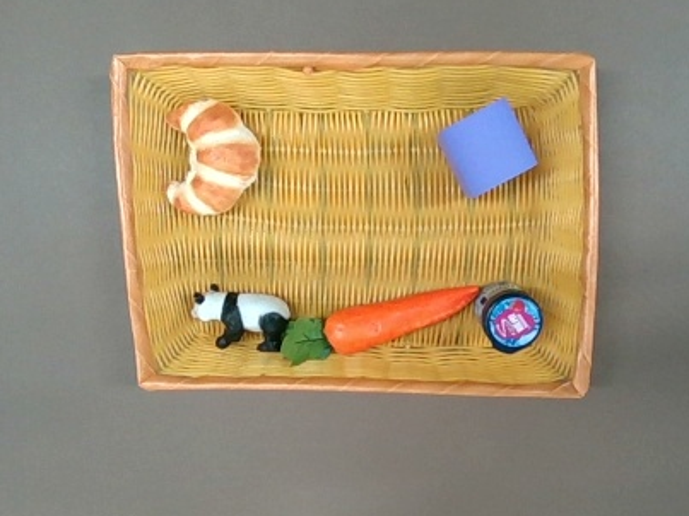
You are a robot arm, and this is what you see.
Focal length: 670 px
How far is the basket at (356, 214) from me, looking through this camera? 61.1 centimetres
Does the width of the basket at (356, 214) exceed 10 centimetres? yes
